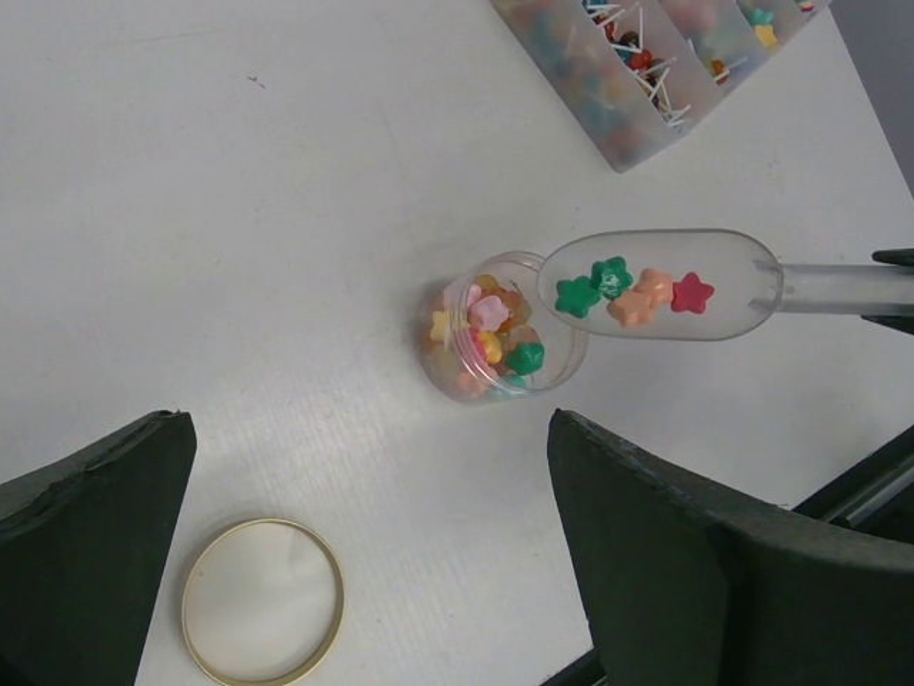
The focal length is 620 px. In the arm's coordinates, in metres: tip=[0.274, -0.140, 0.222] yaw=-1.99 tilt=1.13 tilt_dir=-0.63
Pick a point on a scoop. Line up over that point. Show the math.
Scoop: pixel (761, 286)
Spot straight below the gripper: (221, 456)
Offset right in the picture ~ 0.232 m
Offset up in the picture ~ 0.081 m
Picture right, in the arm's axes = (cos(yaw), sin(yaw)) = (cos(-1.99), sin(-1.99)) = (-0.407, -0.913)
Picture up, in the arm's axes = (-sin(yaw), cos(yaw)) = (0.913, -0.407)
Move = offset right * picture right + offset up * picture up = 0.232 * (-0.407, -0.913) + 0.081 * (0.913, -0.407) = (-0.020, -0.245) m
Target = tip + move = (0.274, -0.140) + (-0.020, -0.245) = (0.254, -0.385) m
Distance to move = sqrt((-0.020)**2 + (-0.245)**2) = 0.246 m
Lined up already (within 0.02 m)? 0.246 >= 0.02, so no
